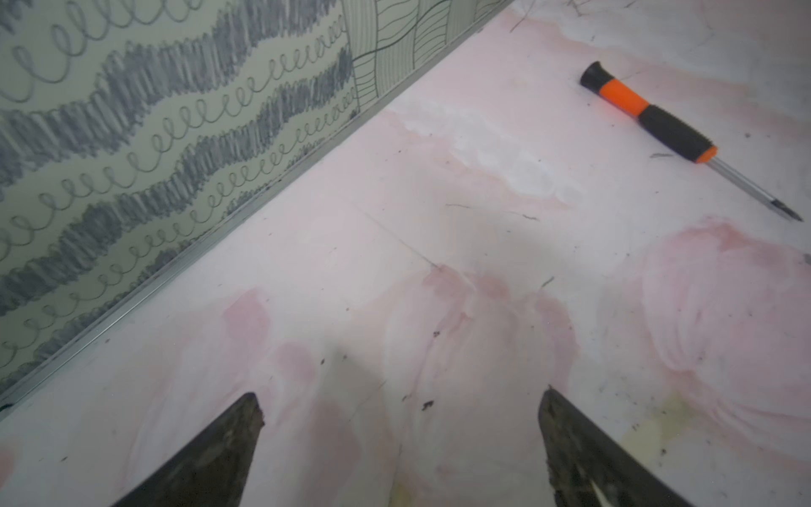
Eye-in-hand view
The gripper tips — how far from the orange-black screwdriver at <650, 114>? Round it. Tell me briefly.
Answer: The gap between the jaw tips and the orange-black screwdriver at <650, 114> is about 0.24m.
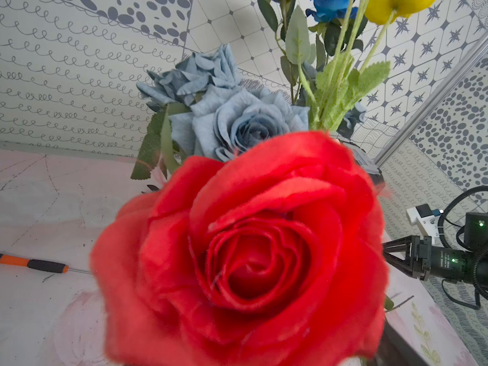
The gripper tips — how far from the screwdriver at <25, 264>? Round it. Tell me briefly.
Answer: The gap between the jaw tips and the screwdriver at <25, 264> is about 0.43m.
